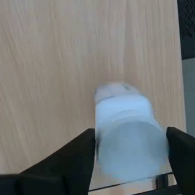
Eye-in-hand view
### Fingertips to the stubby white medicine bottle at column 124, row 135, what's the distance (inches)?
0.8

